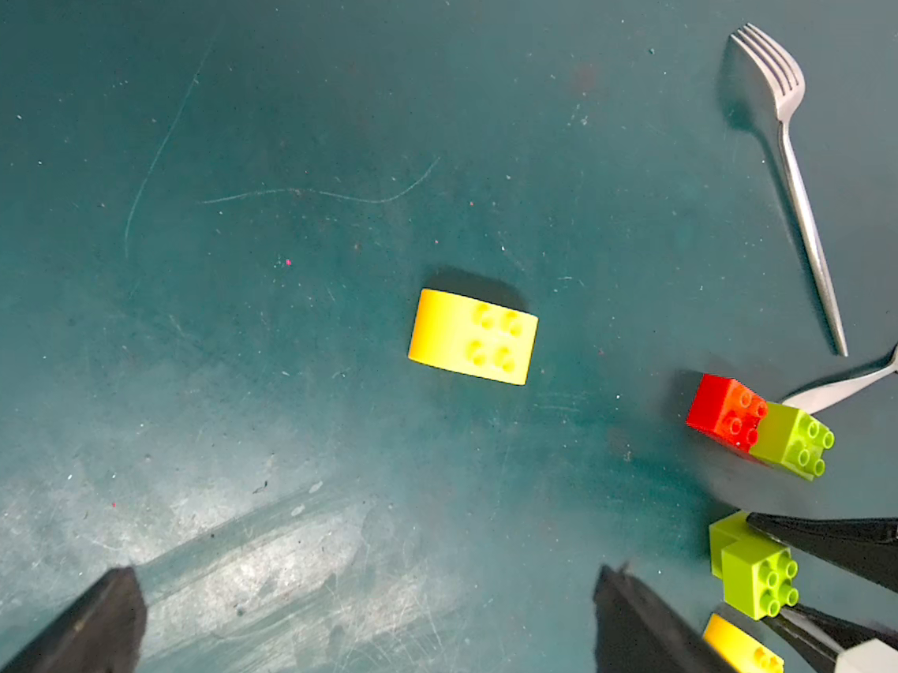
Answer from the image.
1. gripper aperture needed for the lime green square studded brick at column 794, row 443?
3.8 centimetres
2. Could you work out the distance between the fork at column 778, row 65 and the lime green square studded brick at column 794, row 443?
20.4 centimetres
